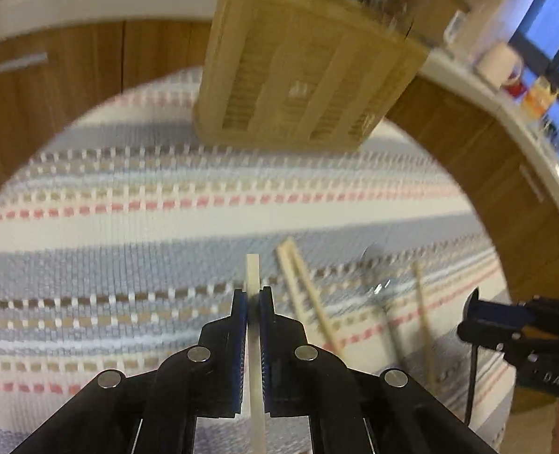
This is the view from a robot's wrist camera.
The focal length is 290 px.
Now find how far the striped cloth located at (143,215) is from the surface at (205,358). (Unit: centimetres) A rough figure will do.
Around 15 centimetres.
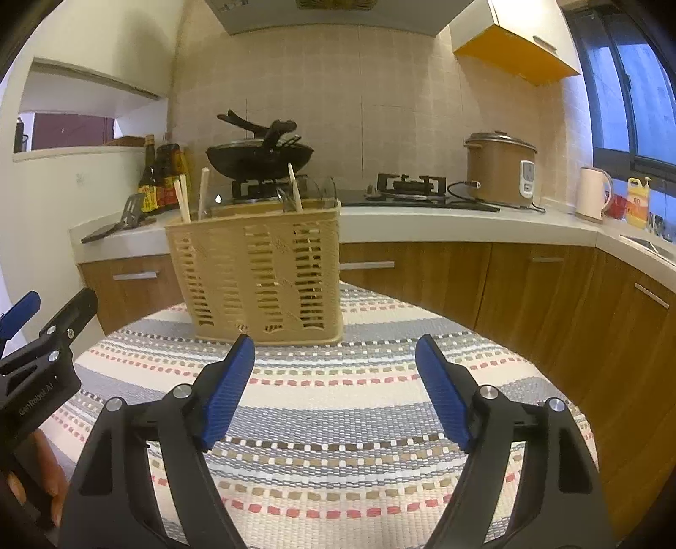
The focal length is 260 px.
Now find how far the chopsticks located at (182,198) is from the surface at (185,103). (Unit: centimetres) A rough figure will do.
Around 92 centimetres.
